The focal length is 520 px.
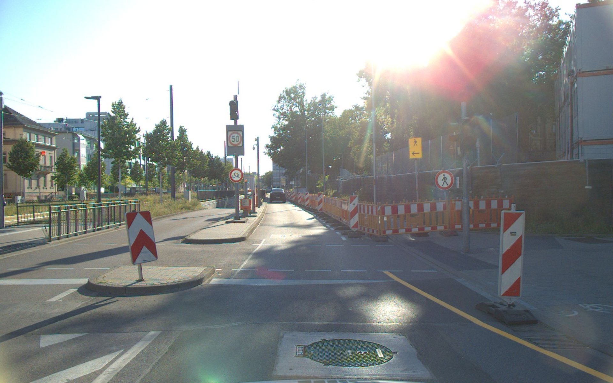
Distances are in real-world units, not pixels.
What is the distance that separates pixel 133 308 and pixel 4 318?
1.45m

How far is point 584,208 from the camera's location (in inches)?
621

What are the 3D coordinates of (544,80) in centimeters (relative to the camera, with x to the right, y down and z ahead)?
(3161, -1401, 7001)

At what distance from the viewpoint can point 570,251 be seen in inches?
457

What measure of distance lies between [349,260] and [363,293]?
359cm

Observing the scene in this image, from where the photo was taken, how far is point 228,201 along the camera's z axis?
7619cm

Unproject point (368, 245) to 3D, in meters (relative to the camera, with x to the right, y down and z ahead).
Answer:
(1.59, 1.52, 14.49)

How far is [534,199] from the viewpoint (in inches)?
651

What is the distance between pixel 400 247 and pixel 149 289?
26.5 feet

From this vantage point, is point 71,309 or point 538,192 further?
point 538,192

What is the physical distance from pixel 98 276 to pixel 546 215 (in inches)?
531

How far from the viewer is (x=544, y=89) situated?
6861 cm

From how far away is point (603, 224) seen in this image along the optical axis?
48.7 feet

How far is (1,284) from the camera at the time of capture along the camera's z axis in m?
8.29

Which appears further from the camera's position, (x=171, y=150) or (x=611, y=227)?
(x=171, y=150)

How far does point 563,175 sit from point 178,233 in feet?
42.4

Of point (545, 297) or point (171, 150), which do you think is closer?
point (545, 297)

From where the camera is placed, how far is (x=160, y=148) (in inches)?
1418

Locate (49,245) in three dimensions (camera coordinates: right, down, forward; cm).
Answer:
(-707, 148, 1392)

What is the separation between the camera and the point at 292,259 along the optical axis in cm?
1154

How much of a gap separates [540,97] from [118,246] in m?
67.4

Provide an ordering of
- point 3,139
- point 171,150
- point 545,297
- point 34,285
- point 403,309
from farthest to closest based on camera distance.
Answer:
point 171,150, point 3,139, point 34,285, point 545,297, point 403,309

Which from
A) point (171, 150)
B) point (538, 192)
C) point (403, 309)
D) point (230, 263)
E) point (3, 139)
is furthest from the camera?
point (171, 150)
